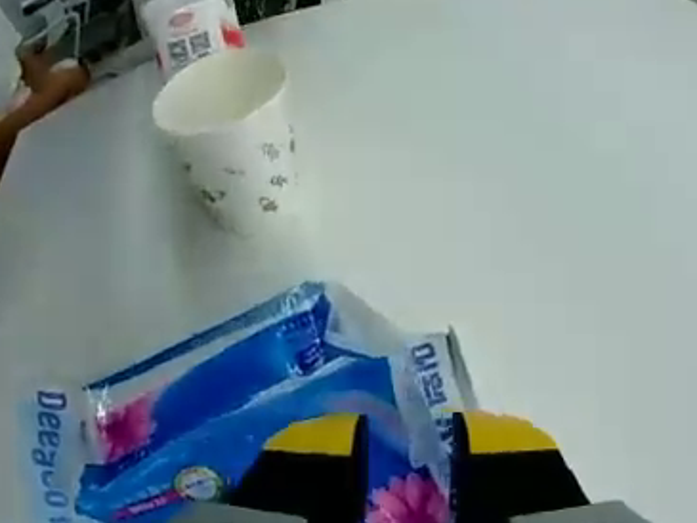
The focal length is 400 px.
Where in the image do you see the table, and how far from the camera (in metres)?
(591, 149), 0.233 metres

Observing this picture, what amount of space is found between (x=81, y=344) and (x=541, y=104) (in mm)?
351

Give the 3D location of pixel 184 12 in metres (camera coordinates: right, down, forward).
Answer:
(-0.091, -0.128, 0.171)

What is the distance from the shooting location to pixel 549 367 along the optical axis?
0.524 ft

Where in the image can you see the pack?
(218,407)

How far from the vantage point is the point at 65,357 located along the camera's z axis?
7.30 inches

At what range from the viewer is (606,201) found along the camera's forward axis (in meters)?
0.207

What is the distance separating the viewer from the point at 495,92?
27.7 cm

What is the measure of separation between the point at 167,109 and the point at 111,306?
0.371 feet

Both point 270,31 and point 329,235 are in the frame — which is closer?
point 329,235

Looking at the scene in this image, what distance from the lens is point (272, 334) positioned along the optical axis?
0.160 metres

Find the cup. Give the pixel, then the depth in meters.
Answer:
[233,140], 0.156 meters

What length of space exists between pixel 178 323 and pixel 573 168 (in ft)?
0.820

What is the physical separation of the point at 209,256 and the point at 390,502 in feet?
0.507

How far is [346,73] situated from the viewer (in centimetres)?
30.6

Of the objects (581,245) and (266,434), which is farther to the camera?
(581,245)

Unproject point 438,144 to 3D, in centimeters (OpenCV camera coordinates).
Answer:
(5.7, -7.5, 24.6)

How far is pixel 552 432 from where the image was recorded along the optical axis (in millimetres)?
143

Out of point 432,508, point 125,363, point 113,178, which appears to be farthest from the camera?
point 113,178

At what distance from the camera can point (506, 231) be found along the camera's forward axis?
0.666ft
